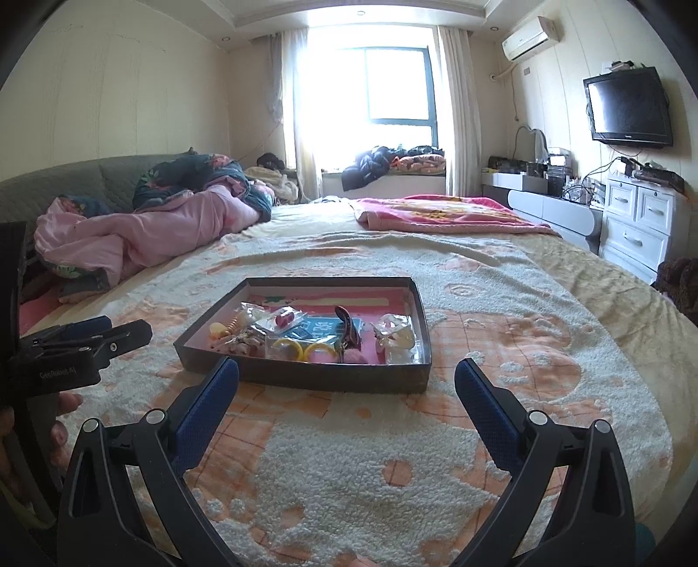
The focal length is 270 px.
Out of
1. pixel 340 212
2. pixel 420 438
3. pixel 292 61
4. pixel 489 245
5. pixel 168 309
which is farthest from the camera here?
pixel 292 61

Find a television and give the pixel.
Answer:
(628,109)

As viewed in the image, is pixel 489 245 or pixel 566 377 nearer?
pixel 566 377

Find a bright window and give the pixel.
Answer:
[392, 83]

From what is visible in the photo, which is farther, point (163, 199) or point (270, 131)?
point (270, 131)

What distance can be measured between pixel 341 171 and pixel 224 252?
235.3cm

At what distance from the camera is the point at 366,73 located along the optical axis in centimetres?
271.6

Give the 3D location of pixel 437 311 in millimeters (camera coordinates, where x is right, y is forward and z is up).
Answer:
(141, 396, -38)

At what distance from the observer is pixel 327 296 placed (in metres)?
0.459

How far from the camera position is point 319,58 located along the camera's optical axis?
2514mm

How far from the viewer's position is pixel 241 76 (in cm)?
234.1

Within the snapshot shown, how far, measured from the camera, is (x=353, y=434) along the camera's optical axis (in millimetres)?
204

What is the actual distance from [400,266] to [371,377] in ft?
1.248

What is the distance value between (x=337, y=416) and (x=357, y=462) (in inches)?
2.18

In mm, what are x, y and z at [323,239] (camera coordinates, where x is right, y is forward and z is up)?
(-68, 818, 144)

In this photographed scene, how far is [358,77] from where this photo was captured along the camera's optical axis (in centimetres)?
274.0

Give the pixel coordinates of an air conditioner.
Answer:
(529, 37)

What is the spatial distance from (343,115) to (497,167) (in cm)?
200.2

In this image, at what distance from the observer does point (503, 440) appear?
63 mm

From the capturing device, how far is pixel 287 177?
252.0 centimetres
